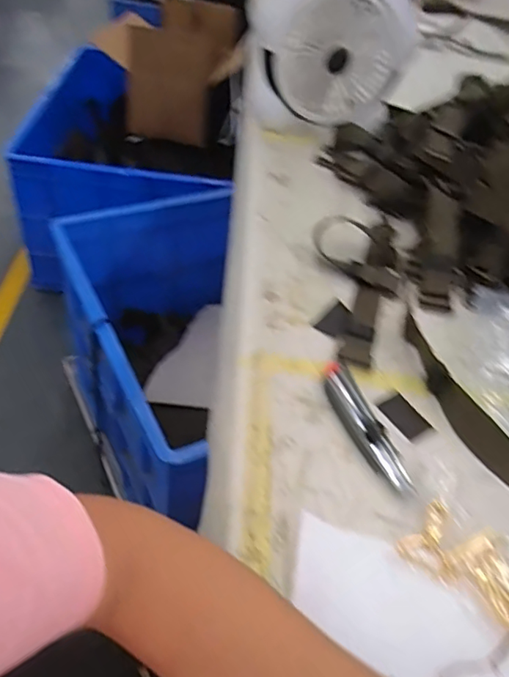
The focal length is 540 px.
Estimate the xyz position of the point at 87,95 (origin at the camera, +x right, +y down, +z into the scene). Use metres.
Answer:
(-0.547, -0.795, 1.751)

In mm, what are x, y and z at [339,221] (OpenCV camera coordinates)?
(110, -152, 714)

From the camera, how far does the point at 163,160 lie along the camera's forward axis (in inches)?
72.02

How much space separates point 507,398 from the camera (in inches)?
22.11

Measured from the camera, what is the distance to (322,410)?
21.07 inches

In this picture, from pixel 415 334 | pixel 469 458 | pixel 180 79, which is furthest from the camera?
pixel 180 79

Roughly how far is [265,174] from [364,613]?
0.66 meters

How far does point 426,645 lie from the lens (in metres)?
0.39

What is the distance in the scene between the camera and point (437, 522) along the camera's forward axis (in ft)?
1.53

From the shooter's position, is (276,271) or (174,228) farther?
(174,228)

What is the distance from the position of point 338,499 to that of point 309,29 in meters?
0.77

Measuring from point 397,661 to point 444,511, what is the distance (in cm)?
13.8

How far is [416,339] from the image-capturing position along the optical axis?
23.92 inches

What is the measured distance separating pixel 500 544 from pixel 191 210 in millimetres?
940

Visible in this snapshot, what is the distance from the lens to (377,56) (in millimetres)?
924

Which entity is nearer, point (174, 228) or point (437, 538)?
point (437, 538)

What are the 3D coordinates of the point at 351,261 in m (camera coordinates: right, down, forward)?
(0.126, -0.101, 0.716)

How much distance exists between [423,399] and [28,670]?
1.456 feet

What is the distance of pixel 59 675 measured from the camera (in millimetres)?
421

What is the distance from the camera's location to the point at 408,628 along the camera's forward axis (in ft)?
1.31

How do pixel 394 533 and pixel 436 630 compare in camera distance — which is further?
pixel 394 533

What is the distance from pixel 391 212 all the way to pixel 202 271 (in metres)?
0.58

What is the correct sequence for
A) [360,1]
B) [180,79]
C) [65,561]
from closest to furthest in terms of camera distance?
[65,561] → [360,1] → [180,79]
